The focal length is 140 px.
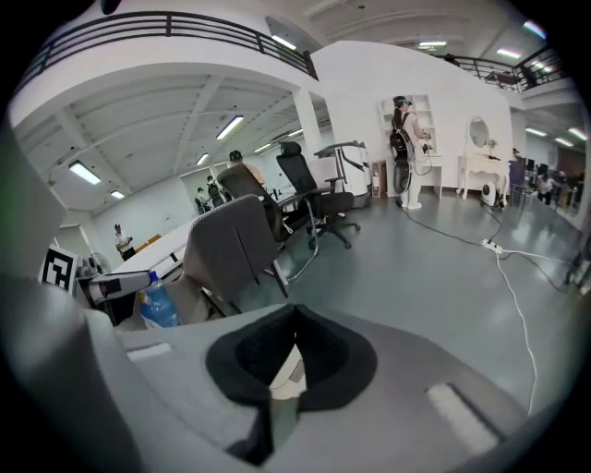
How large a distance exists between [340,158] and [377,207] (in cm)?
97.8

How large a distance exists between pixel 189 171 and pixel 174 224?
6.720 ft

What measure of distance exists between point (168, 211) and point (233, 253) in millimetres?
5567

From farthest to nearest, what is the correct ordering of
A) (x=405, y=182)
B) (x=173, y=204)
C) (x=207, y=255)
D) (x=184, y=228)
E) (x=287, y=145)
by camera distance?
(x=173, y=204), (x=405, y=182), (x=287, y=145), (x=184, y=228), (x=207, y=255)

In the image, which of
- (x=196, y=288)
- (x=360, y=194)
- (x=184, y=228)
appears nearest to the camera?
(x=196, y=288)

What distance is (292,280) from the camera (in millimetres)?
1192

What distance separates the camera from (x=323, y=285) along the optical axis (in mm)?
1065

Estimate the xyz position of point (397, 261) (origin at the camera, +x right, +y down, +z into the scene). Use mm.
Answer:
(873, 226, 1041)

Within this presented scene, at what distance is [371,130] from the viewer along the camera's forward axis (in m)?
2.23

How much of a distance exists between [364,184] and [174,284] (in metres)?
2.45

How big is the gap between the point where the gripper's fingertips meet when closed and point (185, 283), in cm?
54.9

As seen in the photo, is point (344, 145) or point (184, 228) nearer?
point (184, 228)

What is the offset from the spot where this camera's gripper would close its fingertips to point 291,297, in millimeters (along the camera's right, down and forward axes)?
(-33, 435, 933)

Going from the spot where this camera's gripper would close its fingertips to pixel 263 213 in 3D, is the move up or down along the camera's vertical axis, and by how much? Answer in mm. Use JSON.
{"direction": "up", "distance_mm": 152}

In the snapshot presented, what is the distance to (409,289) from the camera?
79.0 cm

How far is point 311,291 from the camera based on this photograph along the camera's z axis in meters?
1.05

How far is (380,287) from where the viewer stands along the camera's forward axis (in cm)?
89.3

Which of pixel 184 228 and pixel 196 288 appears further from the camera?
pixel 184 228

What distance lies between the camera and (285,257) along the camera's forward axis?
5.084ft

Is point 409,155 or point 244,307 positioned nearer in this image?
point 244,307

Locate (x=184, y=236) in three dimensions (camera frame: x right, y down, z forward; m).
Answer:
(-0.547, 0.001, 0.573)

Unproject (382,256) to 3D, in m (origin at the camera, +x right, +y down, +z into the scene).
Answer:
(0.790, 0.188, 1.150)

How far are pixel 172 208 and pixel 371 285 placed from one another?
603.1 centimetres

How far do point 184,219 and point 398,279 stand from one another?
6.05m

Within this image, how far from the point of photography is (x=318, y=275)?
46.33 inches

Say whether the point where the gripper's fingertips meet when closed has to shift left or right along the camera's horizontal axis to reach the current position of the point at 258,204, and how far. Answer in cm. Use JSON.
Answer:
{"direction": "left", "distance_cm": 15.5}

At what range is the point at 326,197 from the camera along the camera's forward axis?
60.34 inches
